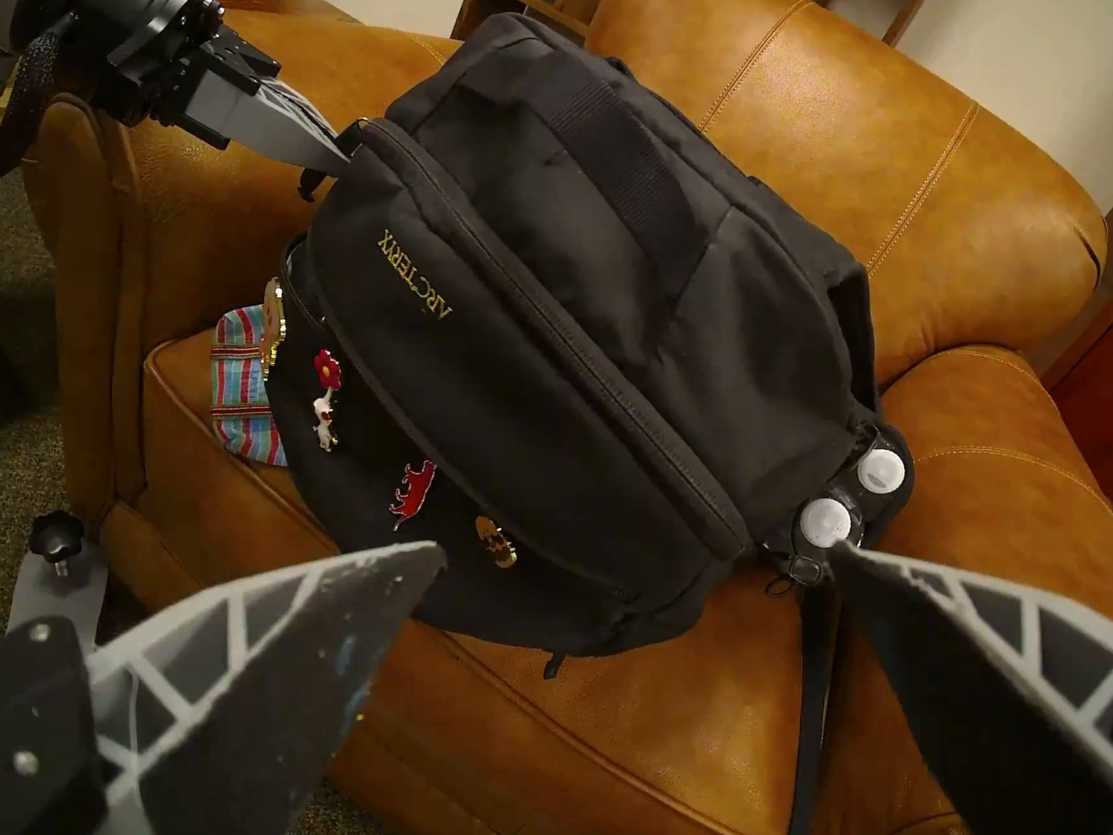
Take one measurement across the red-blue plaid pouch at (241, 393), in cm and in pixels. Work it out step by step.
Real size ≈ 9.4 cm
Edge pixels: (229, 313), (251, 459)
Size in the image = √((251 − 229)² + (459 − 313)²) = 148 px
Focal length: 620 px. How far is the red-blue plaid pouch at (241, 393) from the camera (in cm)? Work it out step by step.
Depth = focal length × real size / size in the image = 620 × 9.4 / 148 = 39.4 cm
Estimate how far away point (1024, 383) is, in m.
0.744
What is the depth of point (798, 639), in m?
0.477
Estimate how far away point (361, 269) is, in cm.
24.6
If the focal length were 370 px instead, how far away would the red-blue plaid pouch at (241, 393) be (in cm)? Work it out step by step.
Depth = focal length × real size / size in the image = 370 × 9.4 / 148 = 23.5 cm
